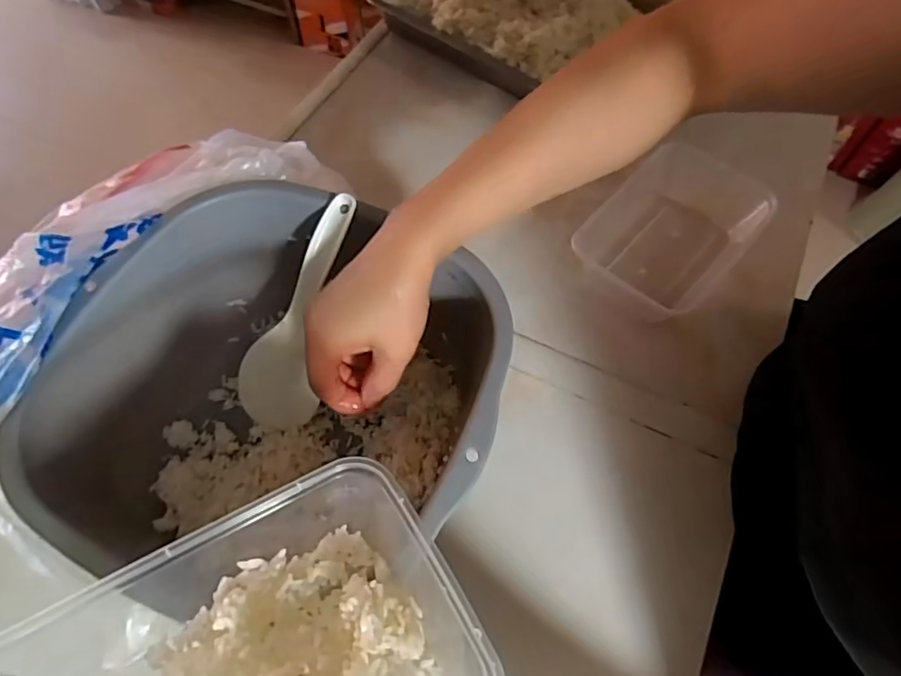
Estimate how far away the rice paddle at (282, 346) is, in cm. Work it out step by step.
Edge pixels: (335, 196), (292, 428)
Real size ~ 16.9 cm
Apparent size = sqrt((335 - 292)**2 + (428 - 196)**2) = 236 px
Focal length ~ 560 px
Distance = focal length * real size / apparent size = 560 * 16.9 / 236 = 40.1 cm
